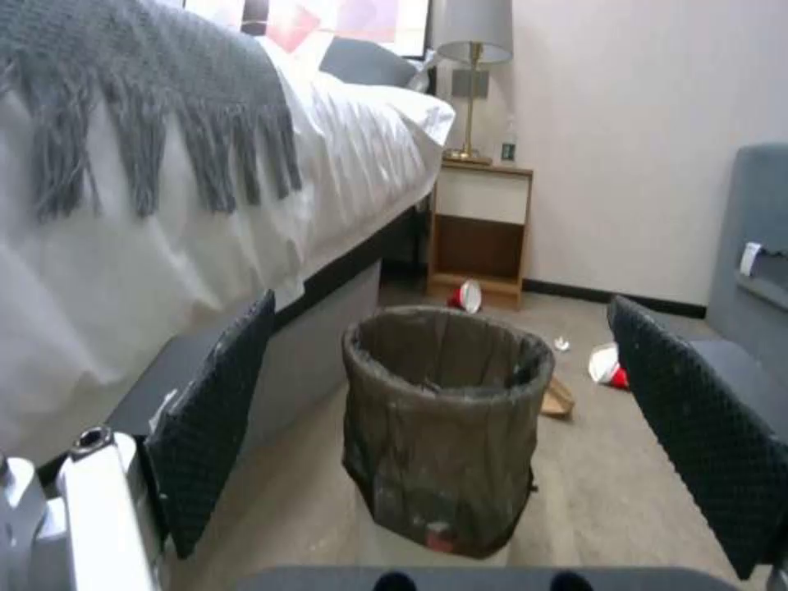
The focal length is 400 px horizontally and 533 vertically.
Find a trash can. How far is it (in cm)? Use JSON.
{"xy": [419, 355], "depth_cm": 59.3}
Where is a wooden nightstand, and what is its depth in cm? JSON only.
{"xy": [483, 202], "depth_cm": 153.0}
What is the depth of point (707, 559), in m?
0.609
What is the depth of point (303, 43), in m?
1.876
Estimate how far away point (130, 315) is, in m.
0.354
